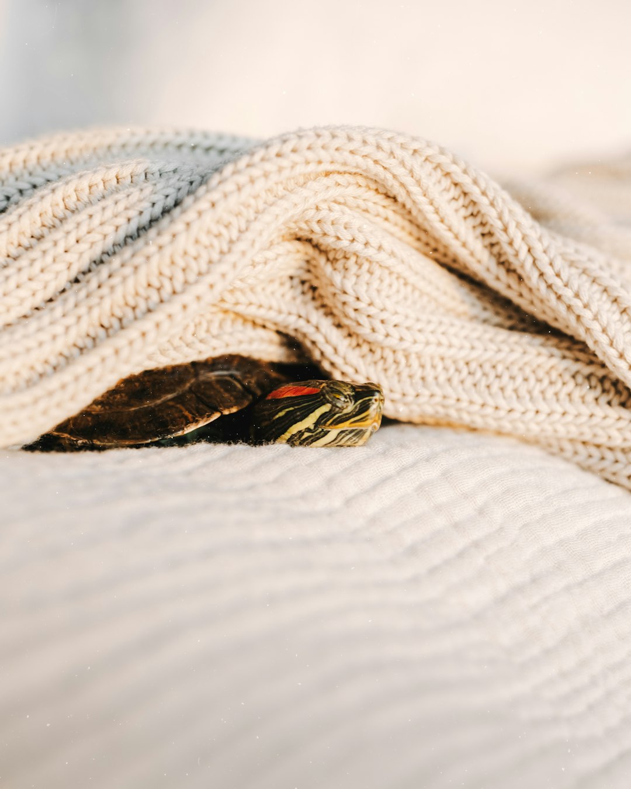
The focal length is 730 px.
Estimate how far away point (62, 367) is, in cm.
19.4
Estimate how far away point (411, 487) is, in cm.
19.9
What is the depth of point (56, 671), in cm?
13.9
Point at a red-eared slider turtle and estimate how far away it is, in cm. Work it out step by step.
Pixel: (222, 397)
Opposite edges: (26, 447), (382, 400)
Size in the image = √((382 - 26)² + (447 - 400)²) = 359 px
Physical size ≈ 10.5 cm
Depth = focal length · physical size / size in the image = 730 · 10.5 / 359 = 21.4 cm
